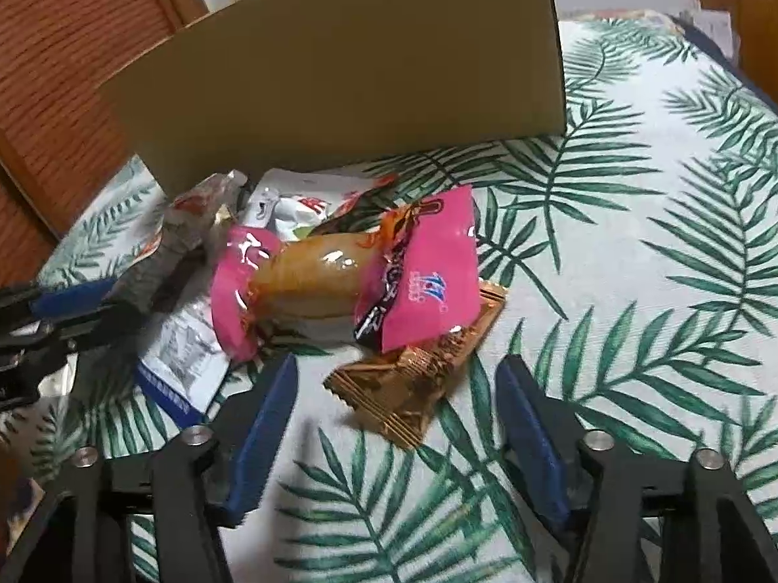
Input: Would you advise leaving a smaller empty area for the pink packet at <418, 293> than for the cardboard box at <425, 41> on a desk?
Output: yes
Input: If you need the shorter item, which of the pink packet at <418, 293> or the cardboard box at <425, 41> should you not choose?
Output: the cardboard box
